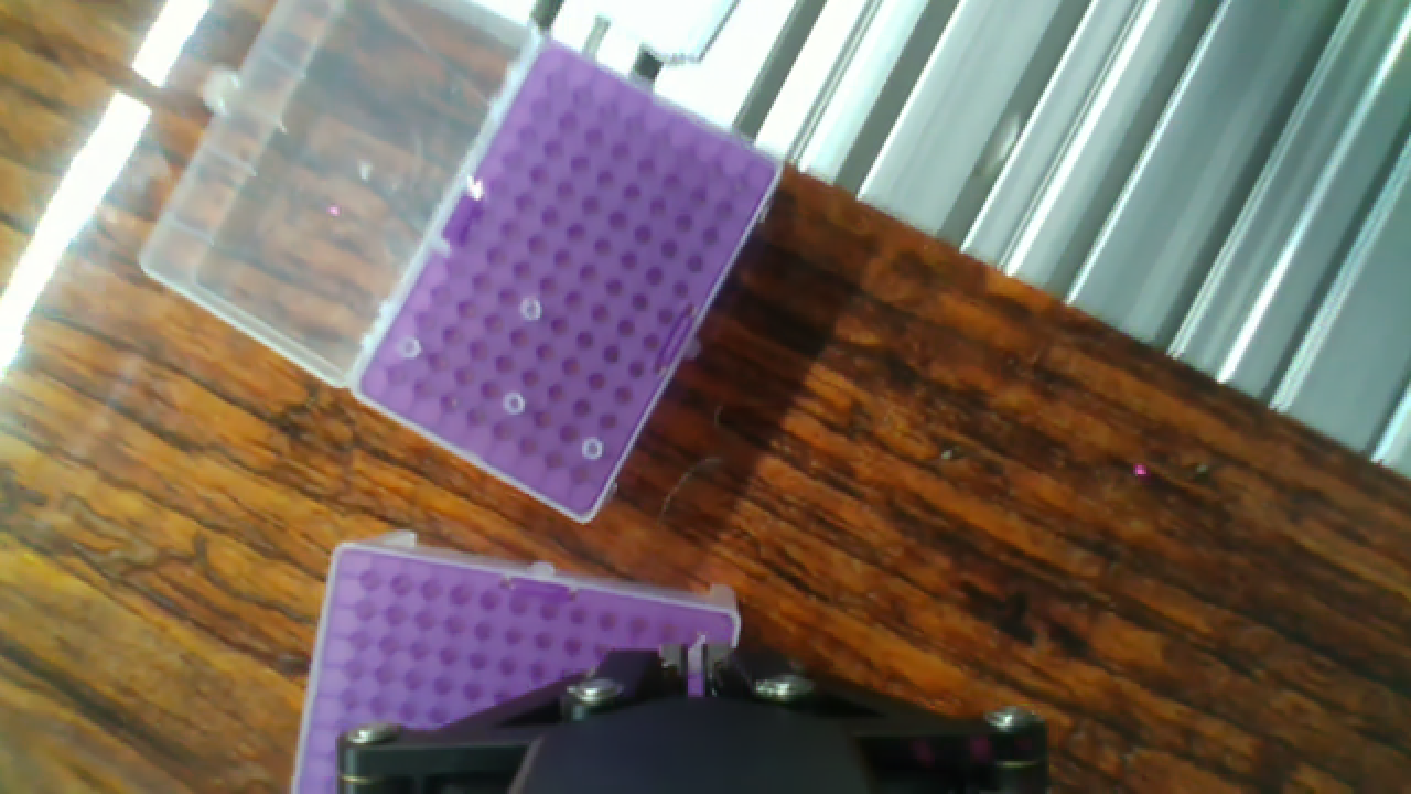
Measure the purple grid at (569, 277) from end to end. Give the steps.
Actual span ~ 12.0 cm
Edge pixels: (470, 459), (664, 105)
Apparent span = sqrt((664 - 470)**2 + (459 - 105)**2) = 404 px
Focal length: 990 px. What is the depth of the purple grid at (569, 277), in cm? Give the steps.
Depth = focal length * actual span / apparent span = 990 * 12.0 / 404 = 29.4 cm
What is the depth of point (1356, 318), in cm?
33.9
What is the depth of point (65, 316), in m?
0.345
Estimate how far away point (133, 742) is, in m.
0.342
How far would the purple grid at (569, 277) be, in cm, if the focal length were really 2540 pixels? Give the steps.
Depth = focal length * actual span / apparent span = 2540 * 12.0 / 404 = 75.4 cm
